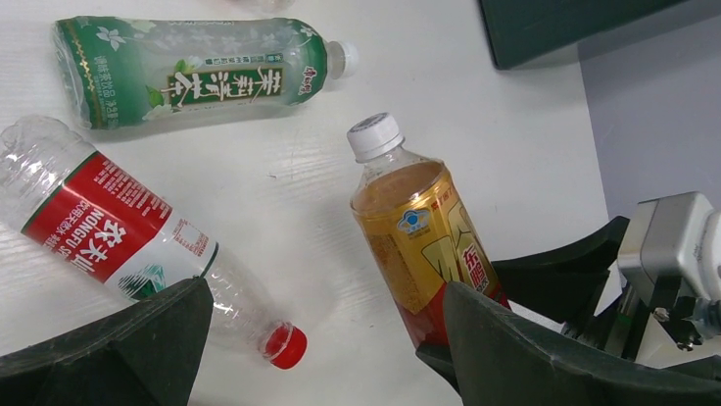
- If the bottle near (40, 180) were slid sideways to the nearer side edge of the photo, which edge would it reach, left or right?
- left
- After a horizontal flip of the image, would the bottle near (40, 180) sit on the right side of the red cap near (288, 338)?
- yes
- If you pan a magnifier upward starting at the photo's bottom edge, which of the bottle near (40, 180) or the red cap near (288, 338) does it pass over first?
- the red cap
